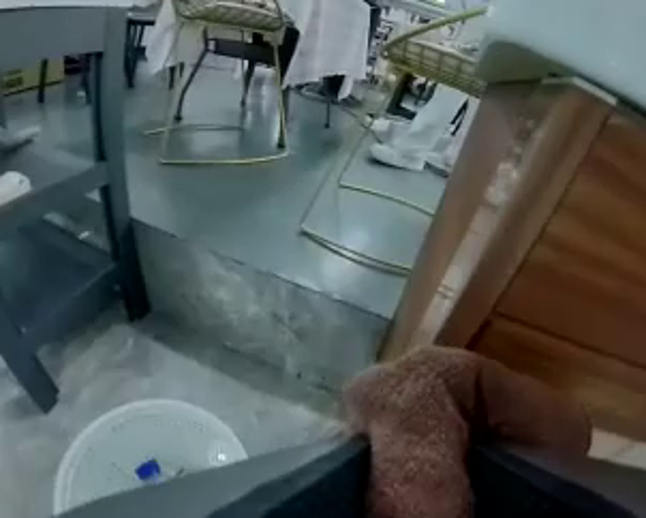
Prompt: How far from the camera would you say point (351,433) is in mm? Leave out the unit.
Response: 89

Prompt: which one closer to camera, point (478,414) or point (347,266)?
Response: point (478,414)

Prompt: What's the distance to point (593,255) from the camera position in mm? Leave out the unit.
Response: 70

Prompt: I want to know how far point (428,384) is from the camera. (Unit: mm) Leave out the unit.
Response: 87

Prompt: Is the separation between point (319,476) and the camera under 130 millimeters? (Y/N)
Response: Y.

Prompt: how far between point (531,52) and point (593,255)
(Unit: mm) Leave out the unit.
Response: 58

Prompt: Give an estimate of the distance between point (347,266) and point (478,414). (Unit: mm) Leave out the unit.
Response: 633

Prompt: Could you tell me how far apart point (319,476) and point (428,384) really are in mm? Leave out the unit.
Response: 40

